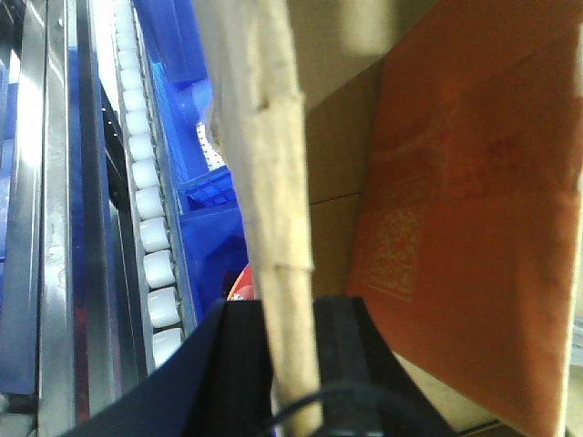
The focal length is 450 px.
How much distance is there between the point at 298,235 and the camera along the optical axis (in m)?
0.077

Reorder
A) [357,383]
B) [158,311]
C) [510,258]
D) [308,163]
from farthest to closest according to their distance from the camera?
[158,311] → [308,163] → [510,258] → [357,383]

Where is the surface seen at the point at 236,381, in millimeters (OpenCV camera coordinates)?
(-8, 33, 82)

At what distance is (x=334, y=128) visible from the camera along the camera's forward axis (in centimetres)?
29.5

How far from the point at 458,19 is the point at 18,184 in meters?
0.375

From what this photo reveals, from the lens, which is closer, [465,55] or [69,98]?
[465,55]

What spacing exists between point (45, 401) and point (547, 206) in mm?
344

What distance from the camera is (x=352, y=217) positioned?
0.985 feet

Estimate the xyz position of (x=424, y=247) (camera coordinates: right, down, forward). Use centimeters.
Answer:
(7.3, 2.4, 22.8)

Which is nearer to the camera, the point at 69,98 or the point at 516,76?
the point at 516,76

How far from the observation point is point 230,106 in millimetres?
83

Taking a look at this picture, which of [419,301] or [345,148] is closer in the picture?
[419,301]

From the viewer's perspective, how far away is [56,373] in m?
0.338

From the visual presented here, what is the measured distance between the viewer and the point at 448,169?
0.221 meters

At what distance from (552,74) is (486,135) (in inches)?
1.54

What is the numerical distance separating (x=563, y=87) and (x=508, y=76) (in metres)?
0.030

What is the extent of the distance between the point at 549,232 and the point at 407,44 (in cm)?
15.8

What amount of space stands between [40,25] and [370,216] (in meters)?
0.442

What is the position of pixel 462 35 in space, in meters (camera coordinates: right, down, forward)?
(0.087, -0.078, 0.214)

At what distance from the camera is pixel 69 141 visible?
44.1 cm

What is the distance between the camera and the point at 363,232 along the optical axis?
289 millimetres

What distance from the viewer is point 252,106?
0.074m

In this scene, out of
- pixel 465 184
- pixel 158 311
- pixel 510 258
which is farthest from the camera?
pixel 158 311
